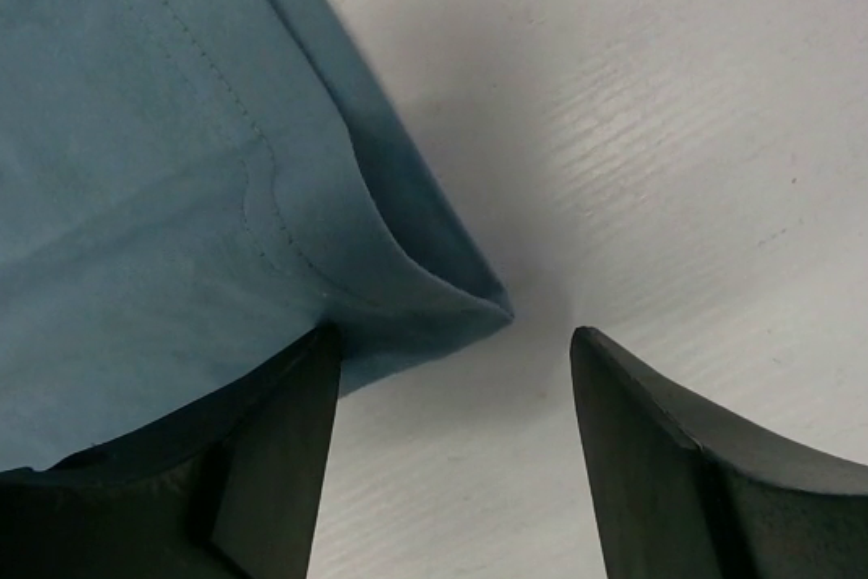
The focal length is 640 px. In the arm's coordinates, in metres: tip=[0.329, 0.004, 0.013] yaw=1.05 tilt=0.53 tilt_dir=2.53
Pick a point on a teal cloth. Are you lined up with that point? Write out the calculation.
Teal cloth: at (179, 179)
Spot straight below the gripper: (454, 336)
Gap right in the image ≈ -0.058 m
Gap up in the image ≈ 0.041 m
Image right, in the arm's axes = (cos(yaw), sin(yaw)) = (cos(1.05), sin(1.05)) = (0.498, 0.867)
Image up, in the arm's axes = (-sin(yaw), cos(yaw)) = (-0.867, 0.498)
Move = gap right × image right + gap up × image up = -0.058 × (0.498, 0.867) + 0.041 × (-0.867, 0.498) = (-0.064, -0.030) m
New position = tip + move = (0.329, 0.004) + (-0.064, -0.030) = (0.265, -0.026) m
Length of the move = √((-0.064)² + (-0.030)²) = 0.071 m
Lined up (within 0.02 m)? 0.071 ≥ 0.02, so no
